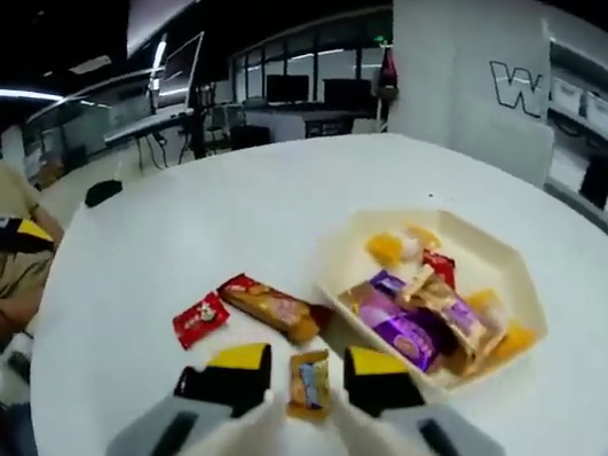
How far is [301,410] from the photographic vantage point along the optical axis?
0.104m

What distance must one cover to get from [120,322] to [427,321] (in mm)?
242

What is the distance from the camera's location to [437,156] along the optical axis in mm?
681

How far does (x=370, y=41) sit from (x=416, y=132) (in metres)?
1.689

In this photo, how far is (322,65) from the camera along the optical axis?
3259 mm

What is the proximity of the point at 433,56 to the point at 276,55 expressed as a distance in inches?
128.61

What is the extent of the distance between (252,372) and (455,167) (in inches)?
27.92

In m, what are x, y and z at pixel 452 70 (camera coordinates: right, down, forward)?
(1.401, -1.509, 1.583)

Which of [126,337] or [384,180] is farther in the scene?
[384,180]

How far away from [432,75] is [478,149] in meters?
0.844

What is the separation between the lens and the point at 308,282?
0.206 metres

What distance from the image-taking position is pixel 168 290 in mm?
190

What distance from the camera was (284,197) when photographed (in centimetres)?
35.6

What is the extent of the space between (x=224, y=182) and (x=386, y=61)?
2405 millimetres

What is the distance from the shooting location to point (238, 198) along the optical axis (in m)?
0.354

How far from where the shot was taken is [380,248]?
211mm

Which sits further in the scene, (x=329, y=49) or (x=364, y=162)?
(x=329, y=49)

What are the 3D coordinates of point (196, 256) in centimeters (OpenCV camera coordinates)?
(-11.3, 2.9, 23.4)

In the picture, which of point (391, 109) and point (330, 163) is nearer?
point (330, 163)

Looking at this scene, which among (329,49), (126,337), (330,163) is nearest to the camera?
(126,337)

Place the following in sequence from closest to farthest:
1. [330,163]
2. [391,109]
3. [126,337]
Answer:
[126,337] < [330,163] < [391,109]

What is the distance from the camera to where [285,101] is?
7.952 ft

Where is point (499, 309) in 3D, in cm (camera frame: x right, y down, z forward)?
(15.5, 6.3, 13.5)
